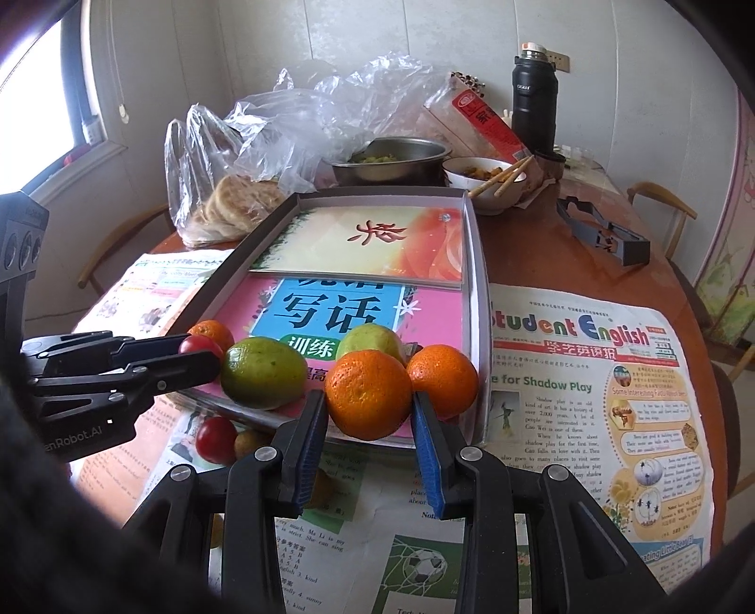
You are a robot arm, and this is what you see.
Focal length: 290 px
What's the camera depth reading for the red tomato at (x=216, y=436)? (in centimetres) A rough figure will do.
15
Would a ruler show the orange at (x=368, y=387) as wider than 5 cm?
nope
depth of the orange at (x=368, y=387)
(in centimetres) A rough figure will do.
11
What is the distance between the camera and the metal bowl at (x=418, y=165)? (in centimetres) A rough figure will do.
32
